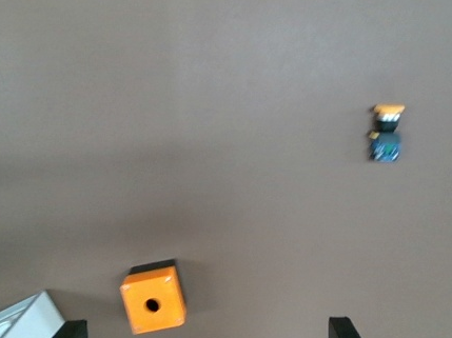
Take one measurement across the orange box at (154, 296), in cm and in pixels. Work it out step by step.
True size ≈ 8.2 cm
Endpoints: (124, 303), (181, 290)
Size in the image = √((181 - 124)² + (303 - 290)²) = 58 px
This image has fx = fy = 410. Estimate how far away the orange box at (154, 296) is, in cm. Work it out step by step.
Depth = focal length · true size / size in the image = 410 · 8.2 / 58 = 58.0 cm
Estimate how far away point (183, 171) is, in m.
0.598
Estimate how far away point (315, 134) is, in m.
0.592
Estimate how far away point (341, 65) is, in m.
0.574
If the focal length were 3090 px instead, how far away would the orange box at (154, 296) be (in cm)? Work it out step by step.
Depth = focal length · true size / size in the image = 3090 · 8.2 / 58 = 436.9 cm
